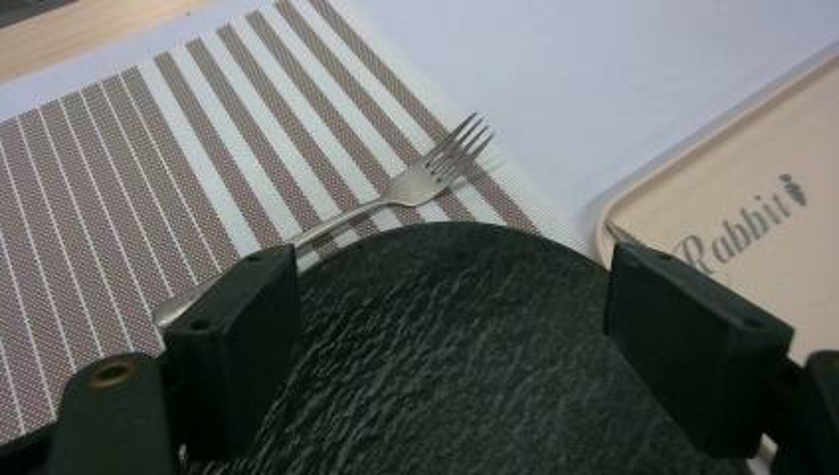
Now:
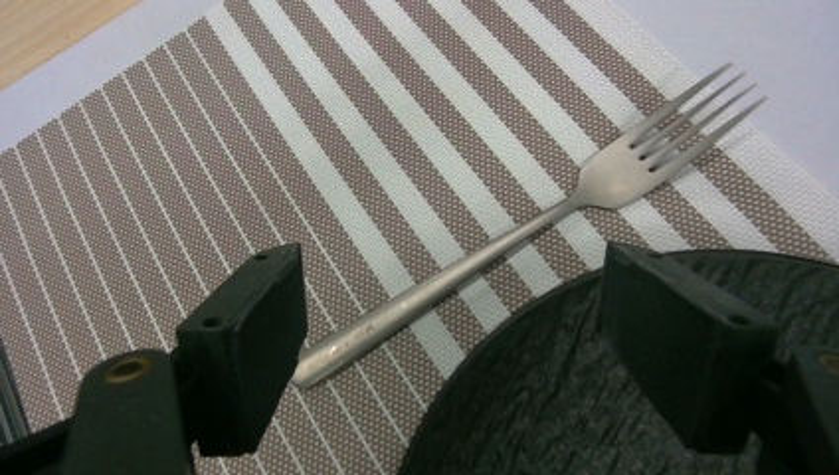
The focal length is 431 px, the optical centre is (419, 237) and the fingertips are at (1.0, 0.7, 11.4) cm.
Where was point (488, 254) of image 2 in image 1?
[319, 232]
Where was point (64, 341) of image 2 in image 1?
out of view
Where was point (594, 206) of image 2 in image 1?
[399, 205]
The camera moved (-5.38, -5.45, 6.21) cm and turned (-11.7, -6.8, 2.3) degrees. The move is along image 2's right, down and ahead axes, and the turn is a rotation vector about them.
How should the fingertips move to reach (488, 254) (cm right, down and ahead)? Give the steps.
In image 1: (319, 232)
Lens distortion: small
With the camera's turn undone = (319, 232) rotated by (11.7, 6.8, -2.3) degrees = (368, 147)
Shift in x = 368 − 488 = -120 px
Pixels from centre = 368 − 419 = -51 px
Depth = (focal length × move right − pixels from centre × move ahead) / shift = (431 × (-5.38) − (-51) × 6.21) / (-120) = (-2318.78 − (-316.71)) / (-120) = -2002.07 / (-120) = 16.7 cm
Right of the camera = (x − centre x) × depth / focal length = (488 − 419) × 16.7 / 431 = 2.7 cm
Down from the camera = (y − centre y) × depth / focal length = (254 − 237) × 16.7 / 431 = 0.7 cm
From the fingertips = (right, down, depth) − fingertips = (2.7, 0.7, 16.7) − (1.0, 0.7, 11.4) = (1.7, 0.0, 5.3) cm
Between the fingers? no
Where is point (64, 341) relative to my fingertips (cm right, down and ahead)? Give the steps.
In image 1: out of view, so can't triangulate
Depth by eye ≈ 18.5 cm
Right of the camera ≈ -15.4 cm
Down from the camera ≈ 4.5 cm
From the fingertips = (right, down, depth) − fingertips = (-15.4, 4.5, 18.5) − (1.0, 0.7, 11.4) = (-16.4, 3.8, 7.1) cm
Between the fingers? no
